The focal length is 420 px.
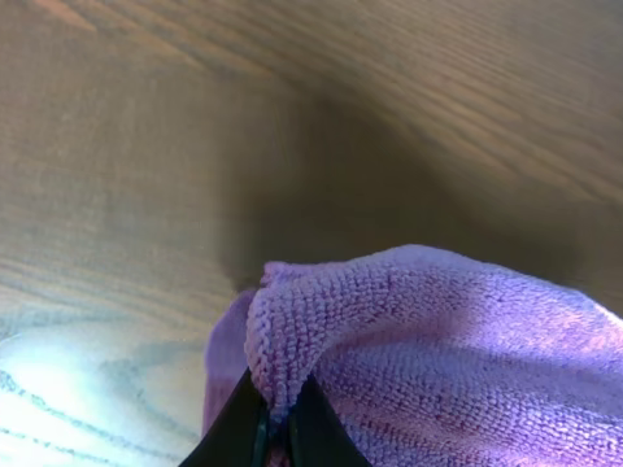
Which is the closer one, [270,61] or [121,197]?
[121,197]

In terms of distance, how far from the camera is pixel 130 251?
26.6 centimetres

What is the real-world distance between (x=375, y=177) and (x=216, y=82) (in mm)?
138

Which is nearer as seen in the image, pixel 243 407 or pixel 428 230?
pixel 243 407

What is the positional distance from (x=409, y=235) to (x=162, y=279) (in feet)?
0.614

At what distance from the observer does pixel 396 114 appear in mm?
342

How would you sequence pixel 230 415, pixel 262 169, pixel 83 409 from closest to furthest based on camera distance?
pixel 230 415, pixel 83 409, pixel 262 169

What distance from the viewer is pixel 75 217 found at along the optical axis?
0.257m

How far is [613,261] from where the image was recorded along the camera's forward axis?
402 mm

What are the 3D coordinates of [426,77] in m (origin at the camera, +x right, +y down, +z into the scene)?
(0.094, -0.129, 0.355)

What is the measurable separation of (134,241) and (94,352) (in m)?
0.074

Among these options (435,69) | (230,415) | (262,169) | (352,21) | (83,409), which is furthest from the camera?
(435,69)

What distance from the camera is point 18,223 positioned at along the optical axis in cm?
24.6

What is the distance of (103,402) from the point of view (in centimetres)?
25.3

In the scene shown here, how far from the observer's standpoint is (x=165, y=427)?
0.864 ft

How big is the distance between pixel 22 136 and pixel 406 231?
276 millimetres

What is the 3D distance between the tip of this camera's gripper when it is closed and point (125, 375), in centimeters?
20.5

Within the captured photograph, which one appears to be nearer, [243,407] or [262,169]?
[243,407]

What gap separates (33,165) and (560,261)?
0.417 metres

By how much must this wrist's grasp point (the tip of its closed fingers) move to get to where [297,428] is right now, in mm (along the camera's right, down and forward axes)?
(7, -4, -30)

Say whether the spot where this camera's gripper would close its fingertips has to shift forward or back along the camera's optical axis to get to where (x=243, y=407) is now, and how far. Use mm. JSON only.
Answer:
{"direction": "back", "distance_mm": 25}

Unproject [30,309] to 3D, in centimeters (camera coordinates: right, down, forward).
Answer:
(-17.3, 4.7, 24.3)

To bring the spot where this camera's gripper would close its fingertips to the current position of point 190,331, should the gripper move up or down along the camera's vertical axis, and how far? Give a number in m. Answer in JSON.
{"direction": "down", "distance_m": 0.031}

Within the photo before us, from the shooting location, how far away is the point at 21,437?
236 millimetres

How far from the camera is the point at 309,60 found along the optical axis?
322 millimetres

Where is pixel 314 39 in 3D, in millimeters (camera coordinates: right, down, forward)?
(2, -149, 325)

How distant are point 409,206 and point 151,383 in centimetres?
22.7
